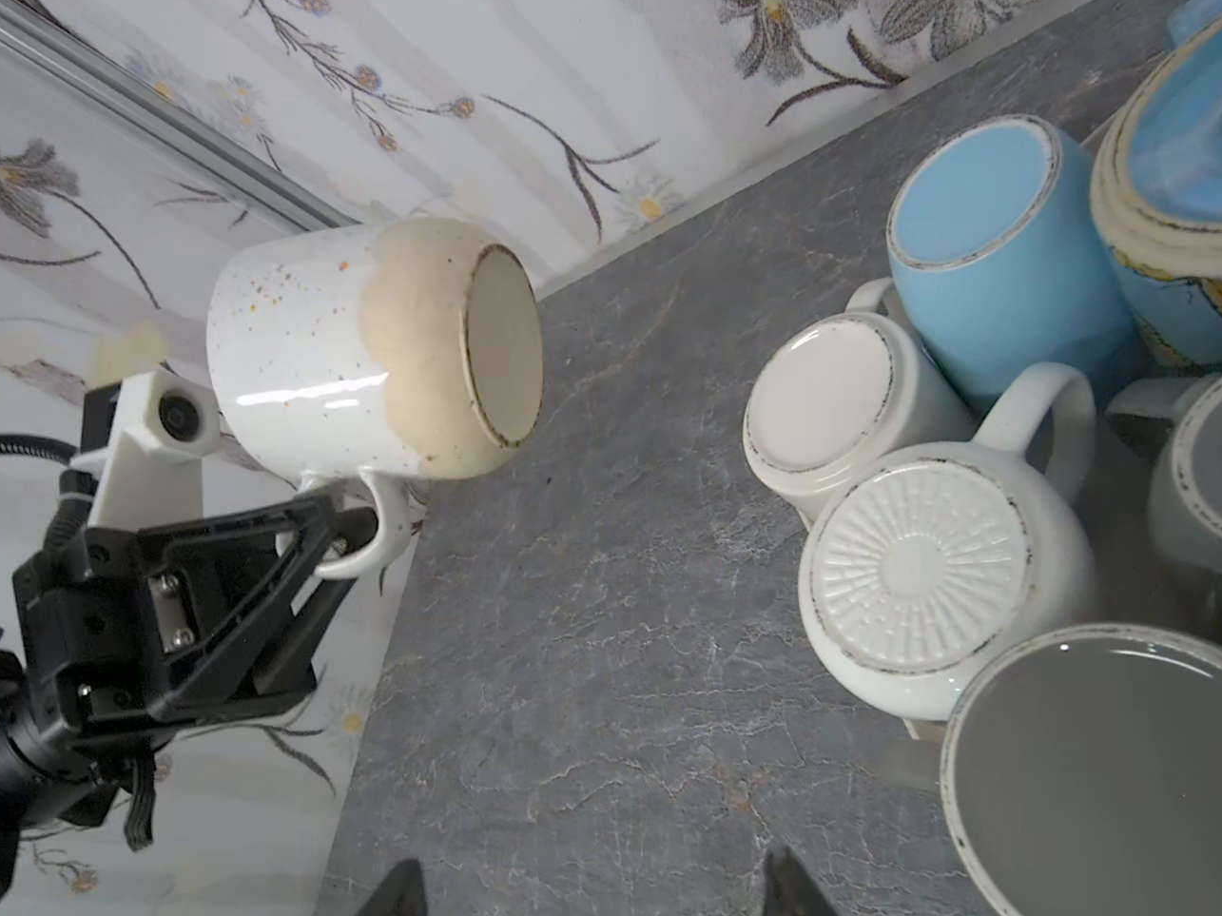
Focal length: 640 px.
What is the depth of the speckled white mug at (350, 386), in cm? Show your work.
True size: about 11.6 cm
Endpoints: (246, 448), (529, 281)
Size in the image = sqrt((529 - 246)^2 + (448 - 281)^2) = 329 px
Depth = focal length * true size / size in the image = 640 * 11.6 / 329 = 22.6 cm
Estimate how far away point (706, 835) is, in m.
0.354
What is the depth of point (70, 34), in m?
0.584
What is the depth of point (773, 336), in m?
0.433
